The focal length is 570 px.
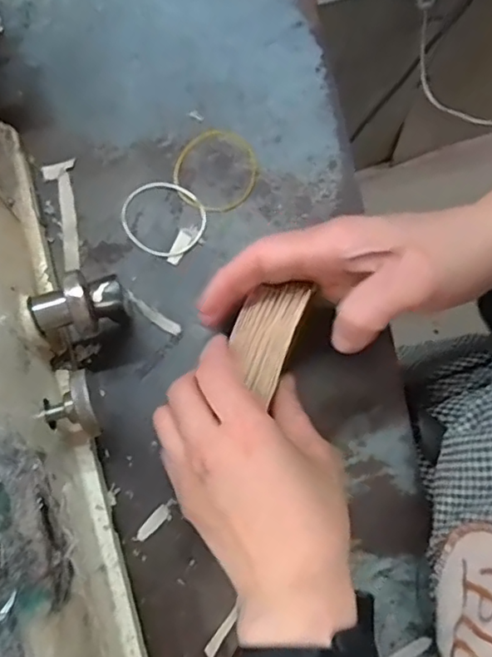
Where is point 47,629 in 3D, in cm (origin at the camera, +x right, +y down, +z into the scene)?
(-7.6, 11.6, 20.9)

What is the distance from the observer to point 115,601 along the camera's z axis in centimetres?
29.2

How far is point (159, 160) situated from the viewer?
1.243 feet

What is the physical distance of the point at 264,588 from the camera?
0.238 meters

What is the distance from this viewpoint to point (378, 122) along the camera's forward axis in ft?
3.415

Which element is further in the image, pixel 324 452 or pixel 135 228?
pixel 135 228

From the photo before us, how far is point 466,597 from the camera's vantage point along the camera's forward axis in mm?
250

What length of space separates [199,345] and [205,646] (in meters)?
0.172

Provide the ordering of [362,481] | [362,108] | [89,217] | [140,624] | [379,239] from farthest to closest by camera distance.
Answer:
1. [362,108]
2. [89,217]
3. [362,481]
4. [140,624]
5. [379,239]

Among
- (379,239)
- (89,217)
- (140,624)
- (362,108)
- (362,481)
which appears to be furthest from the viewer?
(362,108)

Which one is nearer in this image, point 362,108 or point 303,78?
point 303,78

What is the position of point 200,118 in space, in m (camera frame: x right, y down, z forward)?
(-0.030, -0.137, 0.387)

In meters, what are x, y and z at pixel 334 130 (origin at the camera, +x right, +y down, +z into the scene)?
(0.057, -0.128, 0.390)

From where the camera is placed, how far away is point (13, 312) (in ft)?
0.920

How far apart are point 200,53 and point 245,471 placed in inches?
11.23

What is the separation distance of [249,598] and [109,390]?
15.5 centimetres

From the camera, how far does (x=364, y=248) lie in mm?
270

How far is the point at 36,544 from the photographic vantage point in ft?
0.710

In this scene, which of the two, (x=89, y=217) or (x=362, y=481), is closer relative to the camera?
(x=362, y=481)

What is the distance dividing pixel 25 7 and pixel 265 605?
1.317 feet

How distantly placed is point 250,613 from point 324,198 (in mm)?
252

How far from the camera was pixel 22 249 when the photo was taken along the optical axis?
326mm

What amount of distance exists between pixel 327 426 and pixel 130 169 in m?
0.206
